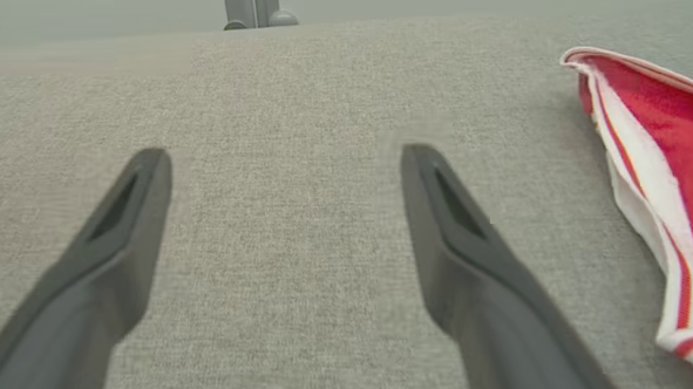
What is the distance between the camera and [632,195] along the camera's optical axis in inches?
9.93

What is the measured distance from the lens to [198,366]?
0.205 metres

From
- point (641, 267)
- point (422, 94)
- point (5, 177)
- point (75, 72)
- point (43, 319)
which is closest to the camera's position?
point (43, 319)

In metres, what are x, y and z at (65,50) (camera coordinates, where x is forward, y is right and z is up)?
(0.415, -0.217, 0.109)

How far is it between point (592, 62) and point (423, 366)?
177 millimetres

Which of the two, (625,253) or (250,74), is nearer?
(625,253)

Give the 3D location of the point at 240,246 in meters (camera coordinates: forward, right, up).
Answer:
(0.245, -0.045, -0.022)

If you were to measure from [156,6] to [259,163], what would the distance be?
0.546 m

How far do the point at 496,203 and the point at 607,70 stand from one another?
0.092 m

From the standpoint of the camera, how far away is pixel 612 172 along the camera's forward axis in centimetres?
26.5

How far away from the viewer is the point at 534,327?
3.05 inches

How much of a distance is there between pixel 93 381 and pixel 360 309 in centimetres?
15.6

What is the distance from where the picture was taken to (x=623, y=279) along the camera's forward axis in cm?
23.4

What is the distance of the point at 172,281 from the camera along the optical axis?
0.231 m

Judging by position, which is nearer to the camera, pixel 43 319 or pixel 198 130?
pixel 43 319

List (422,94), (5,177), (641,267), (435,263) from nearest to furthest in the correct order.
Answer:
(435,263), (641,267), (5,177), (422,94)

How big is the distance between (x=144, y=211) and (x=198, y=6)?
2.339 ft

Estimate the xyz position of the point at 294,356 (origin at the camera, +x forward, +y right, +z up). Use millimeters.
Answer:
(209, -19, -56)

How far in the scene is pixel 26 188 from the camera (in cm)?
27.4

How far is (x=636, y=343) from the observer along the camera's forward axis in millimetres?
215

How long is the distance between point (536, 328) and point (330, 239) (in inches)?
6.84

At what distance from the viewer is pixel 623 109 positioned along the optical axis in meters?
0.280

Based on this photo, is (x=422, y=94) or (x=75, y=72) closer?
(x=422, y=94)
